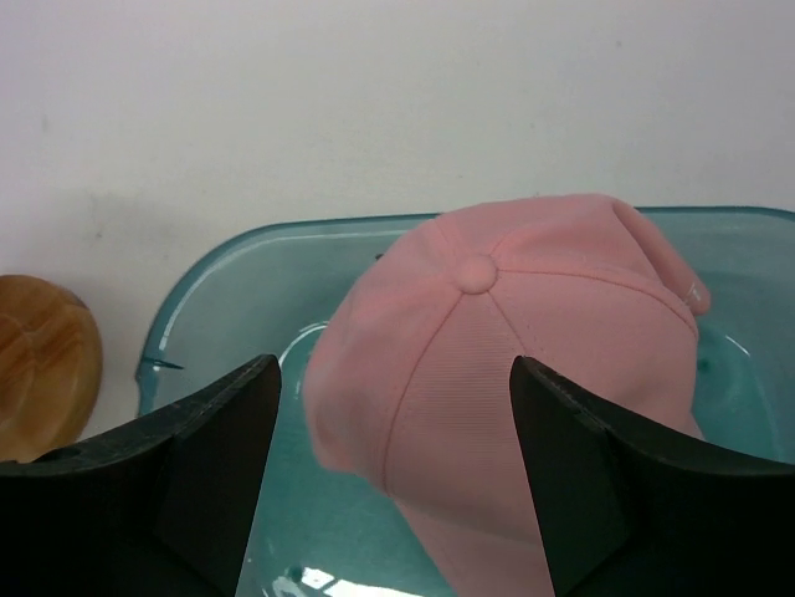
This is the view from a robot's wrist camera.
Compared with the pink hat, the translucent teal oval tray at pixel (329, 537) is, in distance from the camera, farther.
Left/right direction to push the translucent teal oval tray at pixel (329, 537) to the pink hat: right.
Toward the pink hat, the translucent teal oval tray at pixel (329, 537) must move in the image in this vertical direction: up.
